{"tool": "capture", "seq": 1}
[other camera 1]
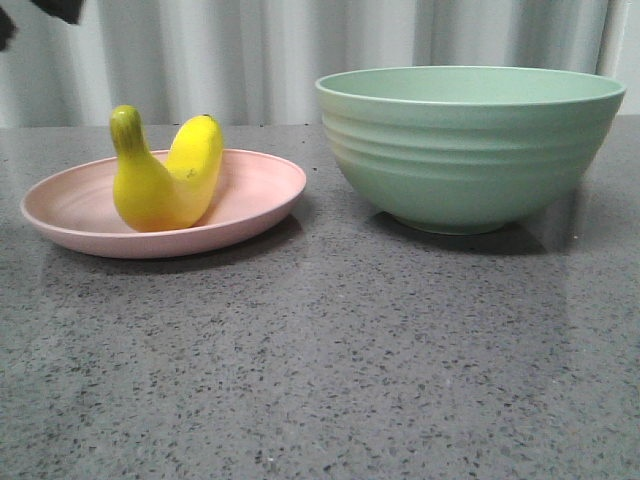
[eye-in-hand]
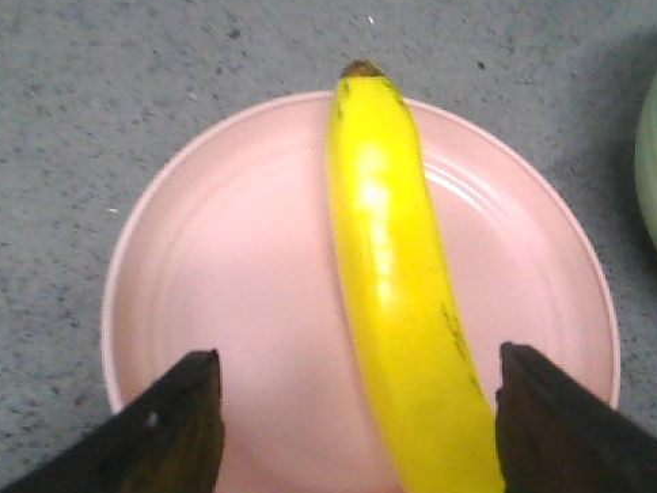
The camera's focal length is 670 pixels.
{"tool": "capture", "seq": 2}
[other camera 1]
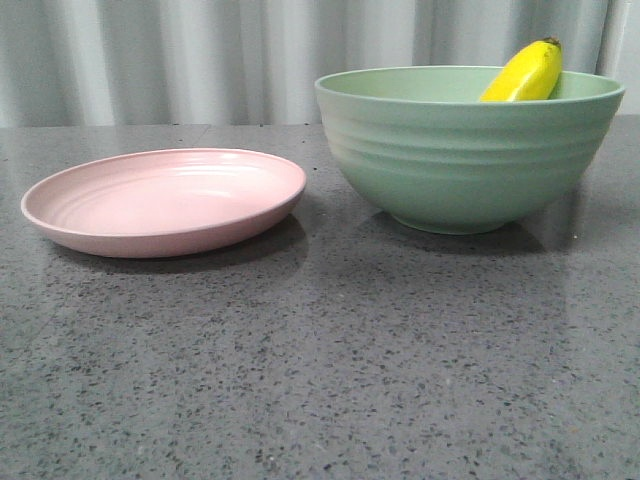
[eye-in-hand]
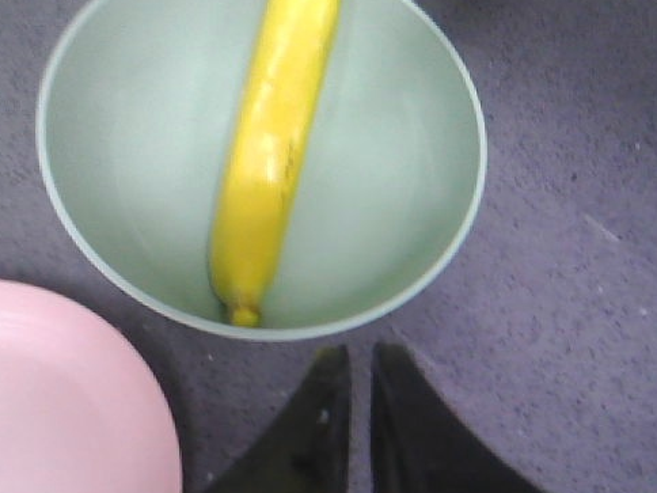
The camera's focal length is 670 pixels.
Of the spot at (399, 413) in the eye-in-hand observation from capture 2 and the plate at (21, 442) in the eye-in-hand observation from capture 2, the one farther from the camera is the plate at (21, 442) in the eye-in-hand observation from capture 2.
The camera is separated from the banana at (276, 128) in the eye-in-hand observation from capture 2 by 331 mm.
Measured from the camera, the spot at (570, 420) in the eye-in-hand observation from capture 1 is 85 mm away.
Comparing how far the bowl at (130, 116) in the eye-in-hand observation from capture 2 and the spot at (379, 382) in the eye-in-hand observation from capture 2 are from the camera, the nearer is the spot at (379, 382) in the eye-in-hand observation from capture 2.
